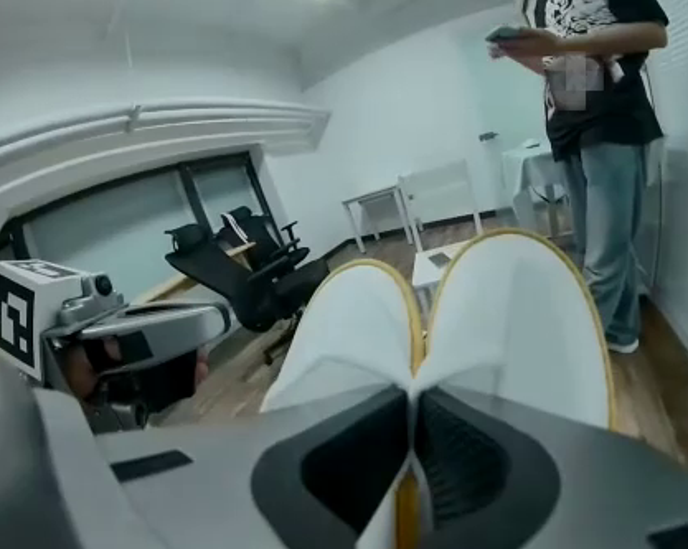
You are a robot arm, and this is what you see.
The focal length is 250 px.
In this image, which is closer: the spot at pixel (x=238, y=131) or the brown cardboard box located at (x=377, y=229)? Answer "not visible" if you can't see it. not visible
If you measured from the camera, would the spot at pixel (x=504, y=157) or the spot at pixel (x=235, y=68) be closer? The spot at pixel (x=504, y=157) is in front.
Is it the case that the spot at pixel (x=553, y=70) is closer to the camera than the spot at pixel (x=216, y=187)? Yes.
